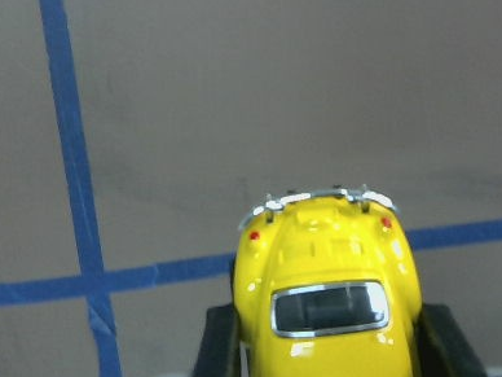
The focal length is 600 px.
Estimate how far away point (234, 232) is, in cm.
26.1
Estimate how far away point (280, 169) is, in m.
0.259
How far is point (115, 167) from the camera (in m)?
0.255
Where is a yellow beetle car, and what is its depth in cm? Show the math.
Position in the image: (325, 280)
Edges: (239, 313), (420, 309)
Span in pixels = √((420 − 239)² + (313 − 309)²) = 181 px
True span ≈ 4.4 cm
Distance = focal length × true span ÷ span in pixels = 600 × 4.4 ÷ 181 = 14.6 cm
